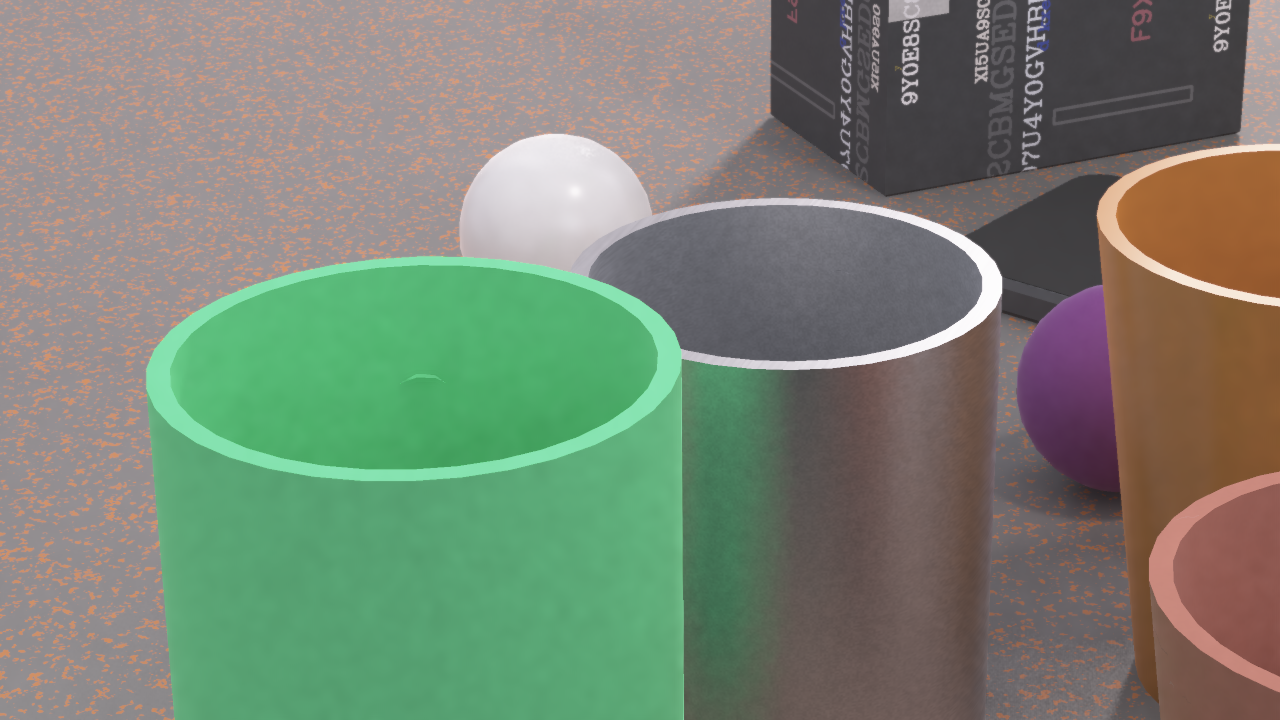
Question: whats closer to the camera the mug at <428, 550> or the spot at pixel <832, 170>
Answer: mug at <428, 550>

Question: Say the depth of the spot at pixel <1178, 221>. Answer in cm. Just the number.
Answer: 52.7

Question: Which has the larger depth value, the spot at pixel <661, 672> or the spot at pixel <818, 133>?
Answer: spot at pixel <818, 133>

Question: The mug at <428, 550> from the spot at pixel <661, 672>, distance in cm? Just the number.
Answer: 4.4

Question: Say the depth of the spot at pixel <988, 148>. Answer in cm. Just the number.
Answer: 73.8

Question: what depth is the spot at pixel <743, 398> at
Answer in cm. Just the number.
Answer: 46.2

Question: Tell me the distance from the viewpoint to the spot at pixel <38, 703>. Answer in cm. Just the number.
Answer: 53.0

